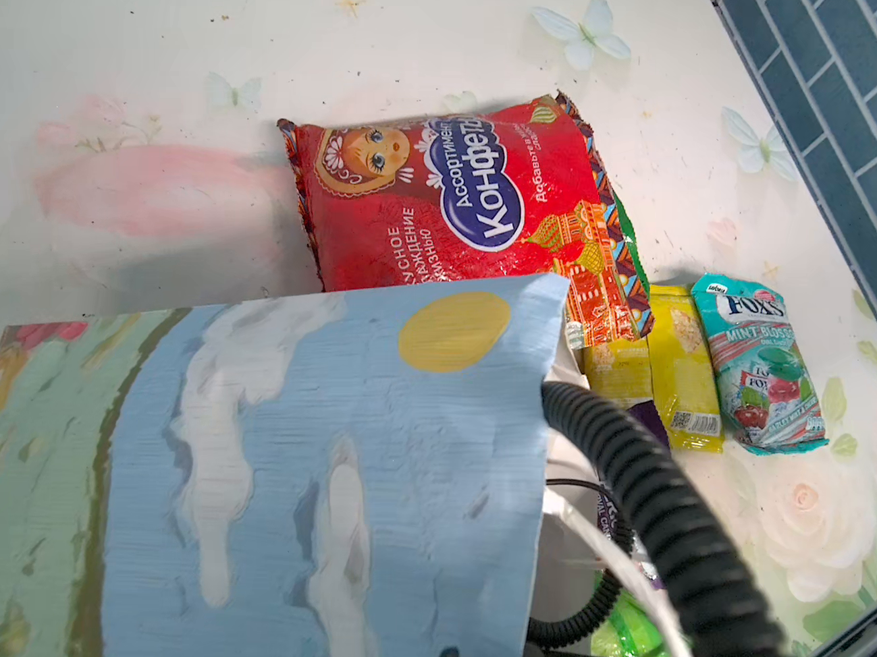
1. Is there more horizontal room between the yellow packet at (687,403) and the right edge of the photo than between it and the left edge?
No
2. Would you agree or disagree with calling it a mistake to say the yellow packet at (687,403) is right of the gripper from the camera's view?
Disagree
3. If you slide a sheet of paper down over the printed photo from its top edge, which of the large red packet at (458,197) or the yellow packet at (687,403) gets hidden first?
The large red packet
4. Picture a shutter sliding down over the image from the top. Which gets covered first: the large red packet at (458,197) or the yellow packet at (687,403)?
The large red packet
